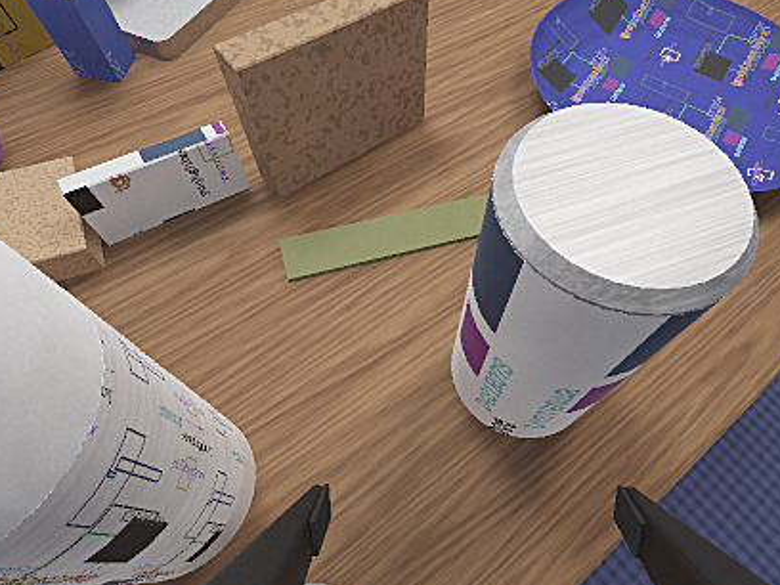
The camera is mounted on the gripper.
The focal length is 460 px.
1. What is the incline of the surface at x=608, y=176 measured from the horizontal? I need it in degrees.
0
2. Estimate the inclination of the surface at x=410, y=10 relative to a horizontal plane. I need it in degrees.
89
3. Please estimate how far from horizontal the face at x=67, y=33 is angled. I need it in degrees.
90
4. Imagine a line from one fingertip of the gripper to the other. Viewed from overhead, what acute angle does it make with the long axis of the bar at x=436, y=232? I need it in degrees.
19
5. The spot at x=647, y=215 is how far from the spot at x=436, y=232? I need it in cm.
15
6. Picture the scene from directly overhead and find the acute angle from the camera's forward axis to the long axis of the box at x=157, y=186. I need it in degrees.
61
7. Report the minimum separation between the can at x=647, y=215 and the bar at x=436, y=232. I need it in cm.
5
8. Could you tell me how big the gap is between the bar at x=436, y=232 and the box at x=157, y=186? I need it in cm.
4
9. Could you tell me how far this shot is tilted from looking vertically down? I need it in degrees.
31
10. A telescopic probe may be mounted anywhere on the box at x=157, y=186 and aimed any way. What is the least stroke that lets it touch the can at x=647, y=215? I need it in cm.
15
